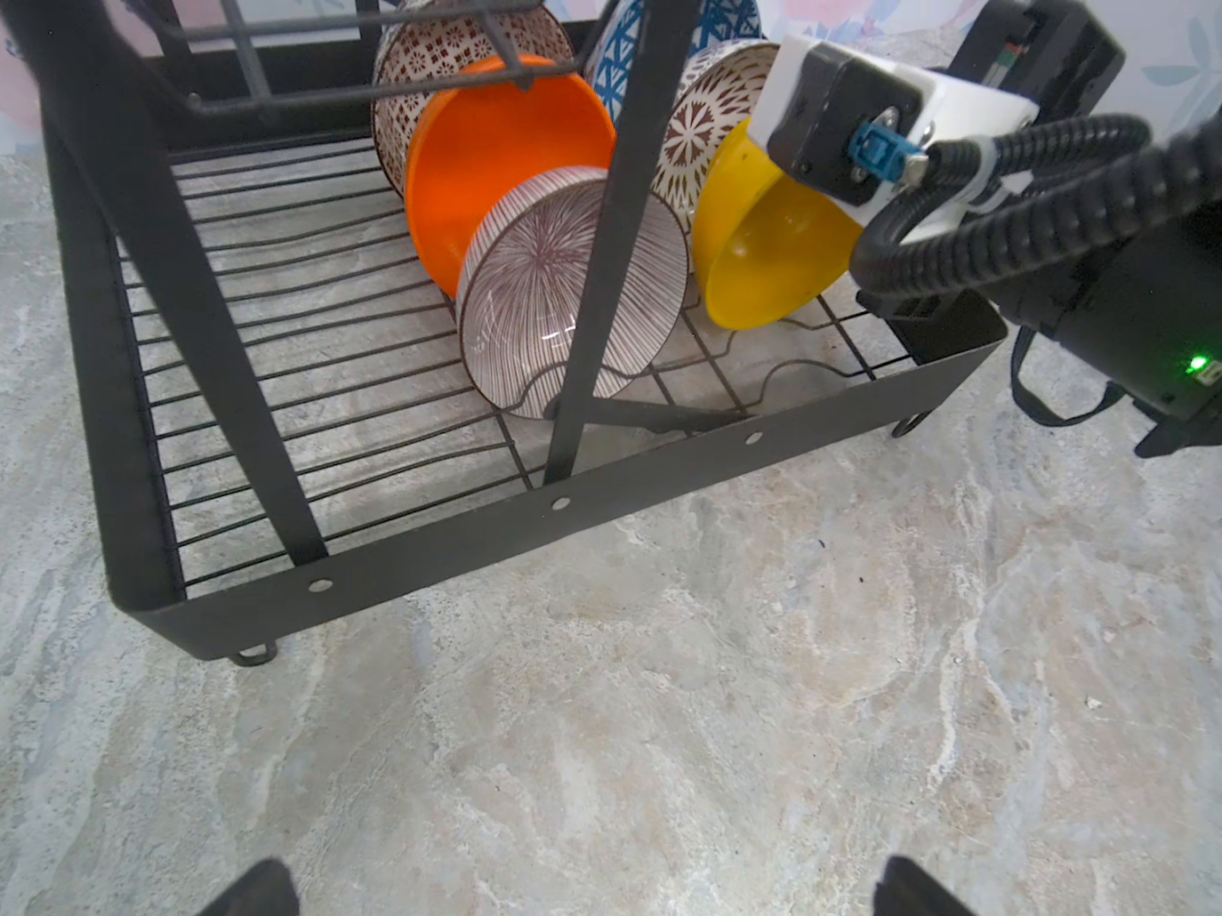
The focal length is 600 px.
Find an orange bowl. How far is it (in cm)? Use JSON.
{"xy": [495, 135], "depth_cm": 29.4}
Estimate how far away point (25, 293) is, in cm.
31.3
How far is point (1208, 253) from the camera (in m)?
0.177
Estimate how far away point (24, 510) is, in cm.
26.9
